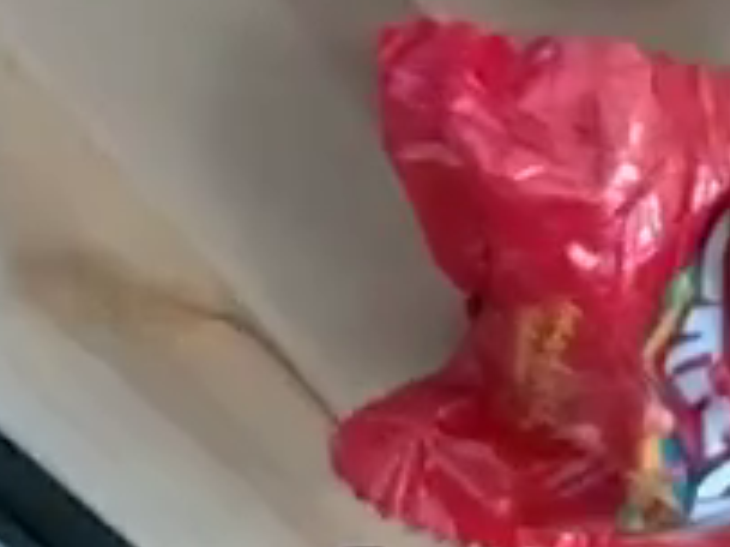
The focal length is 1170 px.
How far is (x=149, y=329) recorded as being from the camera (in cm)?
16.1

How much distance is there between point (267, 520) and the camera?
0.18 meters

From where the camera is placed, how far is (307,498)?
0.576 feet

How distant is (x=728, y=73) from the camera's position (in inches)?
4.35

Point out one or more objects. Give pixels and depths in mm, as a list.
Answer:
- crumpled red packet (605, 325): 114 mm

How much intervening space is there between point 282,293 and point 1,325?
4.2 cm

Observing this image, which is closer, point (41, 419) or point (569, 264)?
point (569, 264)

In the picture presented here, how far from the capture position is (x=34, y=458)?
0.602ft

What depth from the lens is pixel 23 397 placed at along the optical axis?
17.5 cm

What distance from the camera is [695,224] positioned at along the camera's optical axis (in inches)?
4.45

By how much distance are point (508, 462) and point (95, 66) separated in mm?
65

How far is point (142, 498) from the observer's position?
0.18 m

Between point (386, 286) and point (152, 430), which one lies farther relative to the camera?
point (152, 430)

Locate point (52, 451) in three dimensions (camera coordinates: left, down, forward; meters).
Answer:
(0.047, 0.027, 0.181)

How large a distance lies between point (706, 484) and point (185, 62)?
75 millimetres

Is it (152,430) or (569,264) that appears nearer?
(569,264)

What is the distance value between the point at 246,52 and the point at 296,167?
1.5 cm

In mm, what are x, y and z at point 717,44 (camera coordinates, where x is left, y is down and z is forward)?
(-37, -23, 119)
